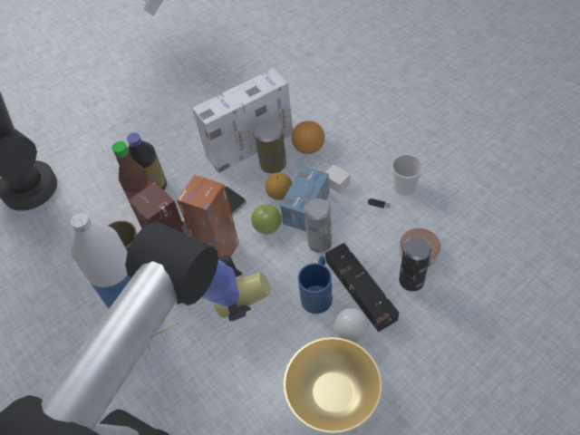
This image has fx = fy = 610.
greater camera distance (the can at pixel <414, 263>, the surface at <536, 43>): The surface at <536, 43>.
greater camera distance (the surface at <561, 104>, the box at pixel <208, 214>): The surface at <561, 104>.
the surface at <288, 196> z-depth: 1.33 m.
distance camera to the surface at <313, 364>: 1.16 m.
3D dist the can at pixel <414, 263> to the box at pixel <208, 214>: 0.40 m.
the surface at <358, 339> camera depth: 1.16 m.
the surface at <536, 43> to the surface at <230, 249> dist: 1.03 m.
